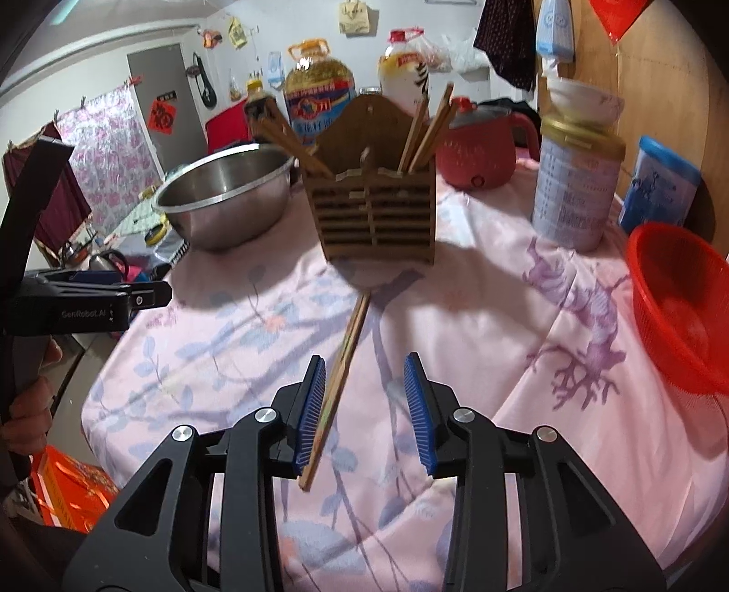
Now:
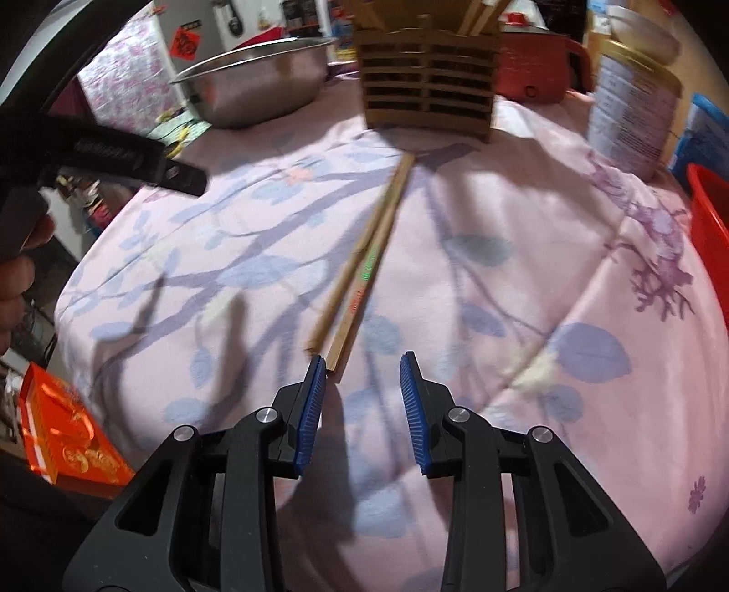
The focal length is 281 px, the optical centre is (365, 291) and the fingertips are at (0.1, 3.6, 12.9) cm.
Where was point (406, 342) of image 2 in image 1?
[360, 464]
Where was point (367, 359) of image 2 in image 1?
[336, 475]
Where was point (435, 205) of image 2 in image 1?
[381, 349]
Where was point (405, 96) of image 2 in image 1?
[355, 233]
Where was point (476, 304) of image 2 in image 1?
[406, 434]
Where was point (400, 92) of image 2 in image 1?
[350, 230]
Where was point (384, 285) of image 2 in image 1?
[343, 424]
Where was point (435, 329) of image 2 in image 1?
[378, 454]
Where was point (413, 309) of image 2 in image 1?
[364, 441]
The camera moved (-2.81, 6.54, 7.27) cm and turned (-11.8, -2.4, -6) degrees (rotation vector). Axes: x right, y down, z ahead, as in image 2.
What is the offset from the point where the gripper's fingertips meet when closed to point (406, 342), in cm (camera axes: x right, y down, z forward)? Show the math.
In image 1: (360, 464)
Lens distortion: too large to triangulate
Depth ≈ 13.5 cm
Right of the camera = (x − centre x) × depth ÷ focal length = (406 − 365) × 13.5 ÷ 281 = 2.0 cm
Down from the camera = (y − centre y) × depth ÷ focal length = (342 − 291) × 13.5 ÷ 281 = 2.5 cm
From the fingertips = (right, down, depth) − fingertips = (2.0, 2.5, 13.5) − (0.1, 3.6, 12.9) = (1.9, -1.1, 0.6) cm
Is that point where the fingertips would close? maybe
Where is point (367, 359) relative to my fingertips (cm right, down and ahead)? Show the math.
In image 1: (336, 475)
Lens distortion: too large to triangulate
Depth ≈ 13.2 cm
Right of the camera = (x − centre x) × depth ÷ focal length = (367 − 365) × 13.2 ÷ 281 = 0.1 cm
Down from the camera = (y − centre y) × depth ÷ focal length = (359 − 291) × 13.2 ÷ 281 = 3.2 cm
From the fingertips = (right, down, depth) − fingertips = (0.1, 3.2, 13.2) − (0.1, 3.6, 12.9) = (0.0, -0.4, 0.3) cm
Is that point where the fingertips would close? yes
